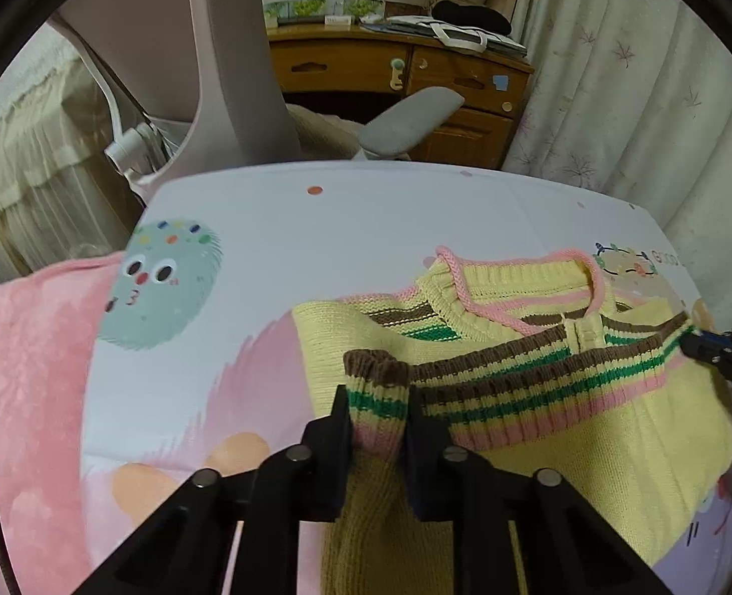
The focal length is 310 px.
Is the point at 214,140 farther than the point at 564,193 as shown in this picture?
No

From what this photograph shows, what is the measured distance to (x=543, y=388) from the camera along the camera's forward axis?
130 mm

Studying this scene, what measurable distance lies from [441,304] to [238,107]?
248 mm

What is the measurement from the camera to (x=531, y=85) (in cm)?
63.7

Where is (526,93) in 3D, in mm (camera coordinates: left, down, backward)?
(-460, -606, -665)

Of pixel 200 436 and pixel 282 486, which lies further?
pixel 200 436

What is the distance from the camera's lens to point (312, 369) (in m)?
0.138

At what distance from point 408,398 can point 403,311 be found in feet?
0.226

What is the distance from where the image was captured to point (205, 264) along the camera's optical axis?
0.636 ft

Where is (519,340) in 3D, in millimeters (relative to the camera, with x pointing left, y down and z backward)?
(-82, 22, -148)

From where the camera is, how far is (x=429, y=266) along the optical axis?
0.675ft

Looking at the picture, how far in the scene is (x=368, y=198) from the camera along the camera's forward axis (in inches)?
9.55

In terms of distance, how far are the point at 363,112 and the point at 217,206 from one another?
26.62 inches

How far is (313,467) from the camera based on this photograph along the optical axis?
7.3 centimetres

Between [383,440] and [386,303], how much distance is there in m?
0.084

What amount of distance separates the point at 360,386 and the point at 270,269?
117mm

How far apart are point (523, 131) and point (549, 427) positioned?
36.39 inches

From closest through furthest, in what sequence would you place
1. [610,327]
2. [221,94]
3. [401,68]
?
1. [610,327]
2. [221,94]
3. [401,68]

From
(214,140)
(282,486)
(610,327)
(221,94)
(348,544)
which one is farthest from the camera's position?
(214,140)

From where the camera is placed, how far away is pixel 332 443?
8.3 cm

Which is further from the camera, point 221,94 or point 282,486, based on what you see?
point 221,94

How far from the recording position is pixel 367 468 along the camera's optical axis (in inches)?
3.70

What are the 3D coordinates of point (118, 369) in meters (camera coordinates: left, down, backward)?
(0.157, 0.042, -0.145)
